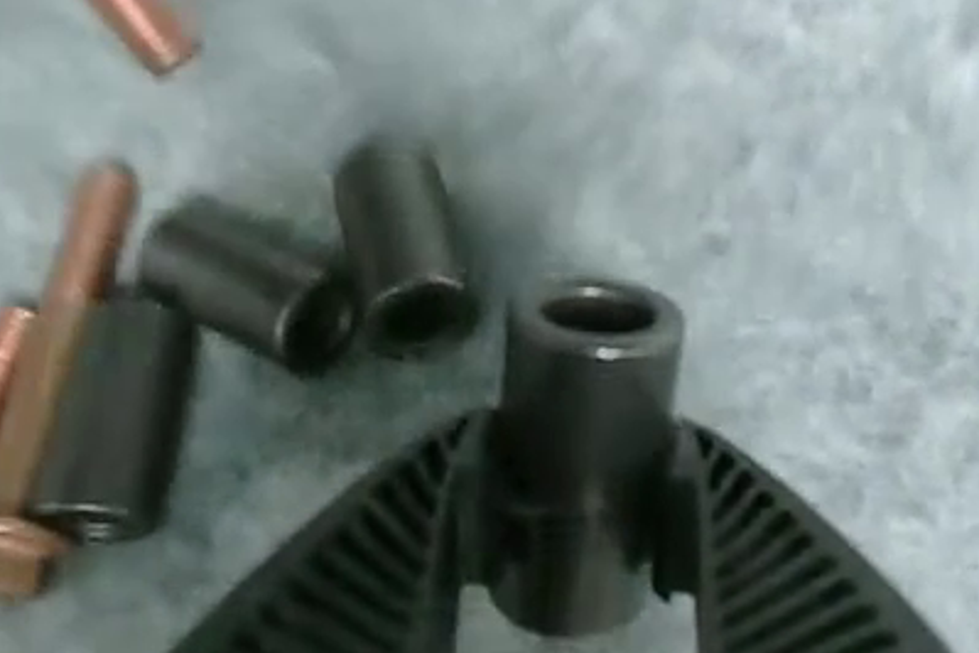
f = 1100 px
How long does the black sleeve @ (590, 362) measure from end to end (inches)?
about 1.6 in

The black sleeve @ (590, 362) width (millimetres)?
about 21 mm

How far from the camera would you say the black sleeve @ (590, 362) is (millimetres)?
about 112 mm

